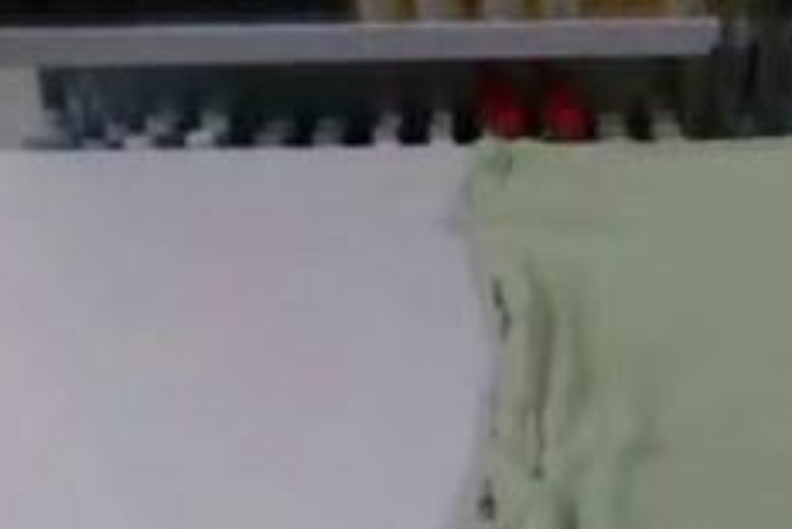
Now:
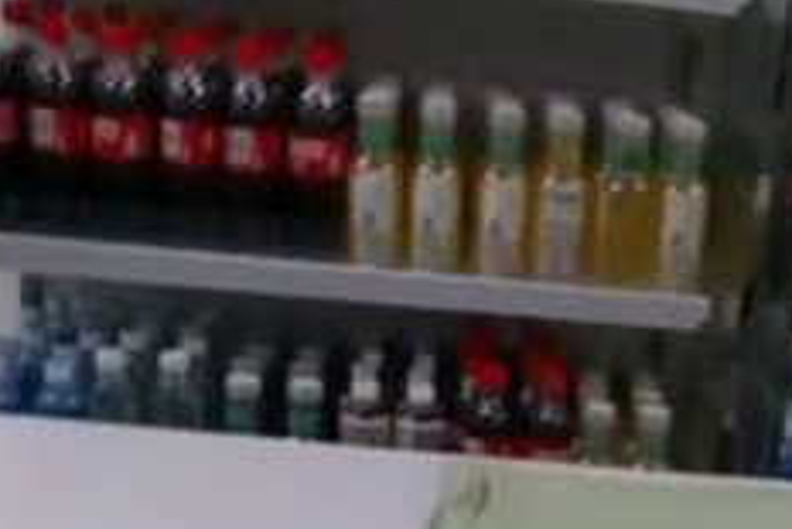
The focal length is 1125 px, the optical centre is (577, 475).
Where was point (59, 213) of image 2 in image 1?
[66, 1]
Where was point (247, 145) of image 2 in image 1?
out of view
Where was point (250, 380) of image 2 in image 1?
hidden
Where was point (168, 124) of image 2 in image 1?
out of view
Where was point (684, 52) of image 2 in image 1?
out of view
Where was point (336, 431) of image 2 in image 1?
hidden
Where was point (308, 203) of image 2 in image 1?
out of view
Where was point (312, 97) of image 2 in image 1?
out of view
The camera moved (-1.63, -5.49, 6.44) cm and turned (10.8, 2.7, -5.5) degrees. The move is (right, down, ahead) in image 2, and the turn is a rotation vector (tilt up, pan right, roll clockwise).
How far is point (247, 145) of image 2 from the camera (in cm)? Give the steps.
In image 1: out of view, so can't triangulate
Depth ≈ 124.3 cm
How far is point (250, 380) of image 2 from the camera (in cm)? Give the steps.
In image 1: hidden, so can't triangulate
Depth ≈ 134.0 cm
